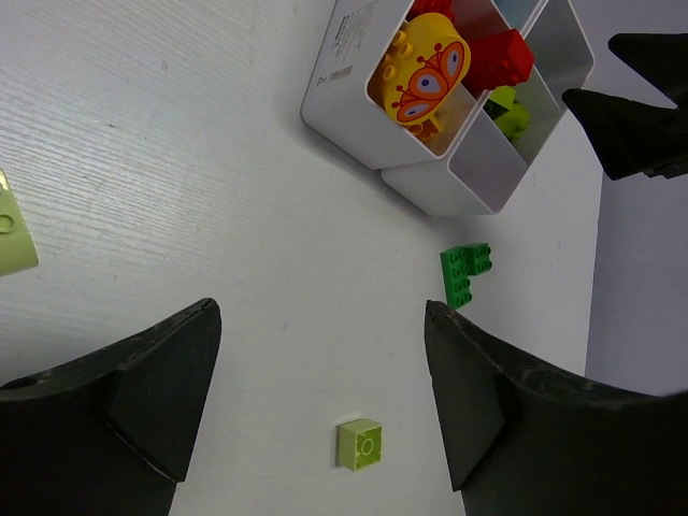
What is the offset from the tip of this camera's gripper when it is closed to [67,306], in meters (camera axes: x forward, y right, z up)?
(0.074, -0.139, -0.007)

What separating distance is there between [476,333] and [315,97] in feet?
0.824

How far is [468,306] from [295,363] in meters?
0.244

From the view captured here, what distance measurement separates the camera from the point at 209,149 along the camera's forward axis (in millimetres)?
275

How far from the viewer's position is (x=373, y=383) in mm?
380

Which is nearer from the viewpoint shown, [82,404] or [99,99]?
[82,404]

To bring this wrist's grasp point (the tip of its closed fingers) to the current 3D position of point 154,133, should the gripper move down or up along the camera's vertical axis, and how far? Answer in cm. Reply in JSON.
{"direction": "up", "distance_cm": 9.4}

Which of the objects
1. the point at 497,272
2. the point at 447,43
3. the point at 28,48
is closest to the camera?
the point at 28,48

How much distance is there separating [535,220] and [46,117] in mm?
579

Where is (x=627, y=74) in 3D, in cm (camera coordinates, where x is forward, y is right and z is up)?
(67.5, 47.2, 30.3)

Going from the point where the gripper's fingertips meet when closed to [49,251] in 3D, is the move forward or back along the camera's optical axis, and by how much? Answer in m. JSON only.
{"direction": "forward", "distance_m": 0.069}

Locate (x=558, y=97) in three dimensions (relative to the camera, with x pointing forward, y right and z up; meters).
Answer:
(0.383, 0.204, 0.151)

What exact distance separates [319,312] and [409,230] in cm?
13.2

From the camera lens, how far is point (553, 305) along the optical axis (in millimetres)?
639

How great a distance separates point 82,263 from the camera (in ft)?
0.748

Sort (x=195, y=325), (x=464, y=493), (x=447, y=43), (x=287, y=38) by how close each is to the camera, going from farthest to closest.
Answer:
(x=287, y=38)
(x=447, y=43)
(x=195, y=325)
(x=464, y=493)

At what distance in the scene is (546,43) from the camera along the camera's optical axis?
360 mm

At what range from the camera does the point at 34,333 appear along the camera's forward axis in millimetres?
214

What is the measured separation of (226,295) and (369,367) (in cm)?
15.6

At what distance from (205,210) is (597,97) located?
0.292 metres

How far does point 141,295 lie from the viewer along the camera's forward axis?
0.816 feet

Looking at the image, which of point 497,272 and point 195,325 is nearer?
point 195,325

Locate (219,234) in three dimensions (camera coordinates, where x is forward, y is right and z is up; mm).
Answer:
(281, -77, 18)

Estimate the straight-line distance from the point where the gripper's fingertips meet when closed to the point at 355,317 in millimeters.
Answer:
219

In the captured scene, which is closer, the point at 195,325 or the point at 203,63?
the point at 195,325

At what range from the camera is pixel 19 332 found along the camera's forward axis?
0.690 ft

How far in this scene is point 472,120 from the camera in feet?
1.052
